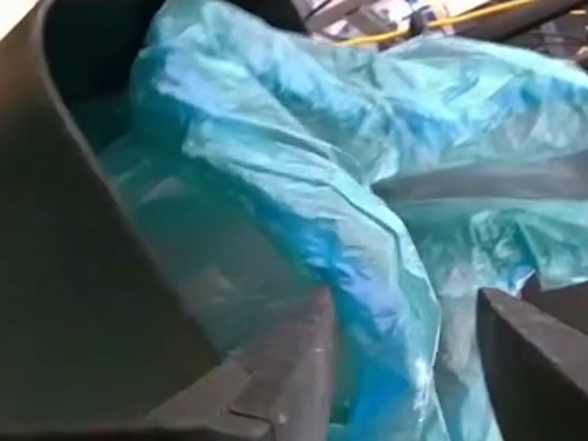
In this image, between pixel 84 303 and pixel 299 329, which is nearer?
pixel 299 329

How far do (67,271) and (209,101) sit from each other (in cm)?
5.4

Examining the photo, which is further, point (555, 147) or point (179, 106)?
point (555, 147)

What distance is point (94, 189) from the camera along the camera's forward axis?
0.367 feet

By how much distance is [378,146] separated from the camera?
0.541 ft

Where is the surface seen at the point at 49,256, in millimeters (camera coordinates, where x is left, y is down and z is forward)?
(51, 8, 121)

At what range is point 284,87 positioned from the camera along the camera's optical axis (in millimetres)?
155

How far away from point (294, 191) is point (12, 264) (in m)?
0.064

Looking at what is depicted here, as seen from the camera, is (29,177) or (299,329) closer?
(299,329)

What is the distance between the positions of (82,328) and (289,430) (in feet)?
0.245

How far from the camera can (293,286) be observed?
5.52 inches

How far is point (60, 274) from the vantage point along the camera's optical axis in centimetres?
12.2

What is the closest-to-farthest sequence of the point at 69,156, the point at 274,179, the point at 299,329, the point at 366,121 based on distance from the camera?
the point at 299,329 < the point at 69,156 < the point at 274,179 < the point at 366,121

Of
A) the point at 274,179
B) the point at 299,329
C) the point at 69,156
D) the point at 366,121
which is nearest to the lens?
the point at 299,329

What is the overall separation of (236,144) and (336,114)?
0.037m

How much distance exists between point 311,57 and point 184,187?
5.6cm

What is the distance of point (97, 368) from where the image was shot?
0.129 m

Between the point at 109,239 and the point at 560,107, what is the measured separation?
15.7 centimetres

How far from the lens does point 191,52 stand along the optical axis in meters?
0.147

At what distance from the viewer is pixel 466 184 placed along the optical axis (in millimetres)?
188

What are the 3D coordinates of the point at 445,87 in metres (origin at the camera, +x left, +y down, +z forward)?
(-0.051, -0.045, 0.177)

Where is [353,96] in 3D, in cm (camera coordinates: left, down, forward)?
(-1.8, -3.8, 16.3)

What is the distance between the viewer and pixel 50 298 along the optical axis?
4.94 inches
